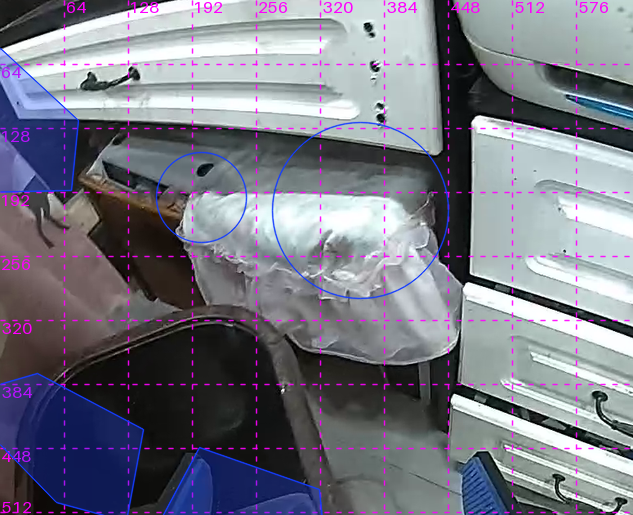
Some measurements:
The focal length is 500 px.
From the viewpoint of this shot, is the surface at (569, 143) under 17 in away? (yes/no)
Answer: Yes
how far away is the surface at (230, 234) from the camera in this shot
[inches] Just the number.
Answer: 23.3
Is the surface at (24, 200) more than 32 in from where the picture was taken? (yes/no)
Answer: No
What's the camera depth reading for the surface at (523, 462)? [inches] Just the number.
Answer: 22.5
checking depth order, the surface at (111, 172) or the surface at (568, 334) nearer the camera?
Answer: surface at (568, 334)
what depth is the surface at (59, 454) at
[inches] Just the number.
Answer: 12.6
